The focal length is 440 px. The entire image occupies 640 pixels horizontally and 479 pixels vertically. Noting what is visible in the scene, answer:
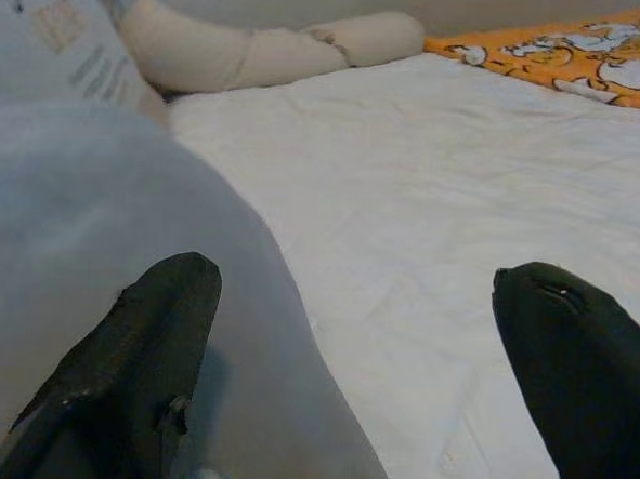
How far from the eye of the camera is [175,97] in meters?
1.005

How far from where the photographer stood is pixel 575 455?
0.074m

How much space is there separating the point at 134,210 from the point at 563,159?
605mm

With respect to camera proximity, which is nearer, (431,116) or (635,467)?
(635,467)

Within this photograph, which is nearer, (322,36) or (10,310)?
(10,310)

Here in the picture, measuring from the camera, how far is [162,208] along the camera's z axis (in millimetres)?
177

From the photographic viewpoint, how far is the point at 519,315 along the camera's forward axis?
0.295 feet

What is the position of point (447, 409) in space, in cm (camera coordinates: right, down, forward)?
(8.7, 11.6, 29.9)

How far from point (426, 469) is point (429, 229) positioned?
275mm

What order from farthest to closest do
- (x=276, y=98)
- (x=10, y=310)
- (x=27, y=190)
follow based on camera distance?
(x=276, y=98), (x=27, y=190), (x=10, y=310)

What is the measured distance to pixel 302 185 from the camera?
0.605m

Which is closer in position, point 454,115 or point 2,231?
point 2,231

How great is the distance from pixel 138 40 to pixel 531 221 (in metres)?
0.832

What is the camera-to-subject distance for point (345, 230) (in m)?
0.500

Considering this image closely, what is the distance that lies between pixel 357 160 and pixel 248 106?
35.7 centimetres

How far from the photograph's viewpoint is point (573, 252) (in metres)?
0.436

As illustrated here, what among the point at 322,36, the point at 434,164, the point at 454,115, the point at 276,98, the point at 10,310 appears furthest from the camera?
the point at 322,36

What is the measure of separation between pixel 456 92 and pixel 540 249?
530mm

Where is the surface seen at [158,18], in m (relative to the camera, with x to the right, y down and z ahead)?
(-0.340, -0.465, 0.932)

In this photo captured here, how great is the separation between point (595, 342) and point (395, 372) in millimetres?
272

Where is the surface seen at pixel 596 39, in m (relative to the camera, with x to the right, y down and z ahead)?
(0.678, -0.492, 1.085)

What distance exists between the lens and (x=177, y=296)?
7.9cm

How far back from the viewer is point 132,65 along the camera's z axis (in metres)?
0.805
